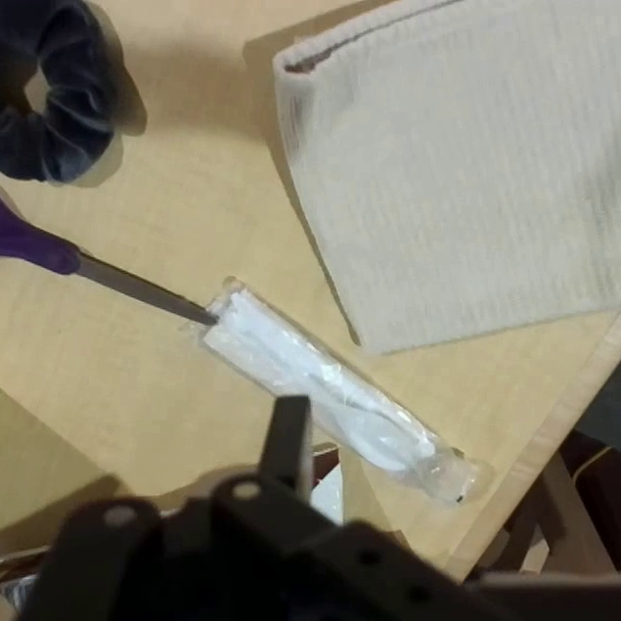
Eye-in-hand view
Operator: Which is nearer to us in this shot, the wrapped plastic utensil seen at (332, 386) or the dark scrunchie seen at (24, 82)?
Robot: the dark scrunchie
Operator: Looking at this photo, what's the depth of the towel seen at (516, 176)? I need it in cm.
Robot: 38.9 centimeters
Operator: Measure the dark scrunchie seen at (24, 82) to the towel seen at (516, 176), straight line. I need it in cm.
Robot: 26.7 centimeters
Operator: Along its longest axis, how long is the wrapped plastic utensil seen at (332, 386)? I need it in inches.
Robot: 8.3 inches
